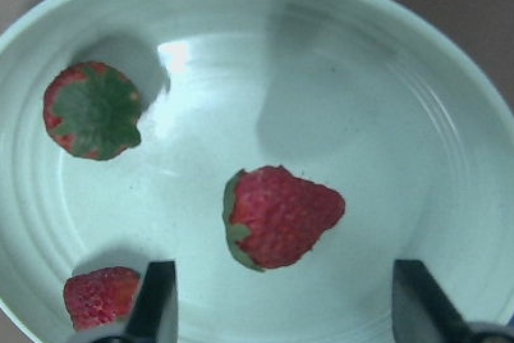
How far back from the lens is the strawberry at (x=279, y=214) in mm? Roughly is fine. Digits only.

197

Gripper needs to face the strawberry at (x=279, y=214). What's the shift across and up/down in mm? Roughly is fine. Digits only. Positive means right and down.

[+0, -7]

